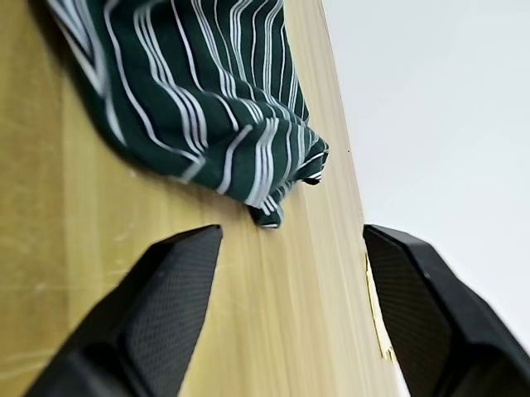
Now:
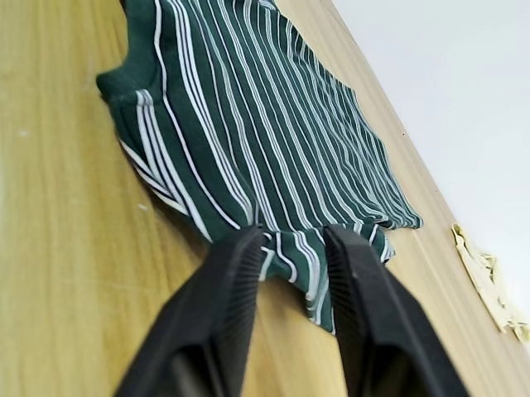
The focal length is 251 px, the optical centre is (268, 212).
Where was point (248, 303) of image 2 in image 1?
on the gripper
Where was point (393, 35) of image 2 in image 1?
[362, 61]
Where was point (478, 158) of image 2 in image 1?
[397, 204]
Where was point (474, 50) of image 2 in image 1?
[424, 105]
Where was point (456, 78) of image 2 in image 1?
[402, 126]
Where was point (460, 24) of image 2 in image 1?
[421, 76]
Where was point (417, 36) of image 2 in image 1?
[382, 72]
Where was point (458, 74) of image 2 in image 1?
[404, 122]
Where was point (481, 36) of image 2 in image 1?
[434, 95]
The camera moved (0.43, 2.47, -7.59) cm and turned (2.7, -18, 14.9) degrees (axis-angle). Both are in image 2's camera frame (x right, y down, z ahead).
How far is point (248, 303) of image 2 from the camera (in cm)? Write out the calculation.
Match in image 1: it moves with the camera, so can't triangulate
Depth by eye: about 7.4 cm
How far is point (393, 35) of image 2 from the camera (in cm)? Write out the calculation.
Match in image 1: (362, 61)
Lens distortion: small
Without the rotation = (362, 61) rotated by (-2.7, 18, -14.9) degrees = (411, 22)
Shift in x = 411 - 393 = 18 px
Pixels from centre = 411 - 268 = 143 px
Depth = (focal length * move right - pixels from centre * move ahead) / shift = (251 * 0.43 - 143 * (-7.59)) / 18 = (107.93 - (-1085.37)) / 18 = 1193.3 / 18 = 66.3 cm
